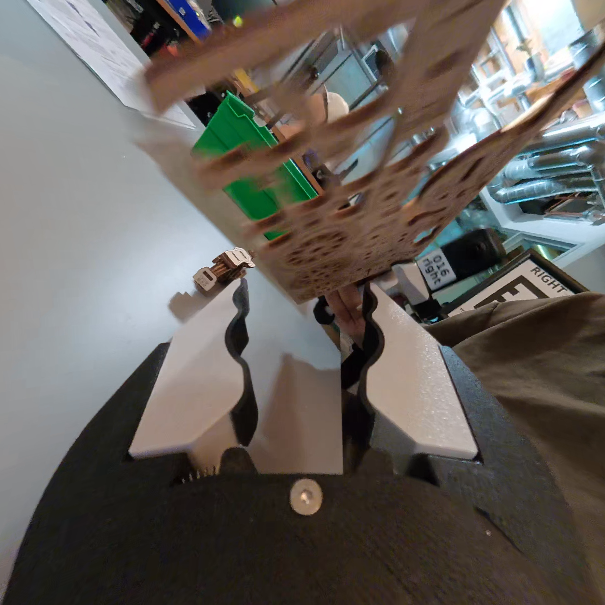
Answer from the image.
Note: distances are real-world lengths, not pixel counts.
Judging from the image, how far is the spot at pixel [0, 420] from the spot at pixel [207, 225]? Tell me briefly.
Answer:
Best guess: 0.267 m.
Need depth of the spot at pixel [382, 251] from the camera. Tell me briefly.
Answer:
About 0.144 m from the camera.
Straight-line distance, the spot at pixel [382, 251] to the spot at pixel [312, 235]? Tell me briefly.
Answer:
Roughly 0.062 m in a straight line.
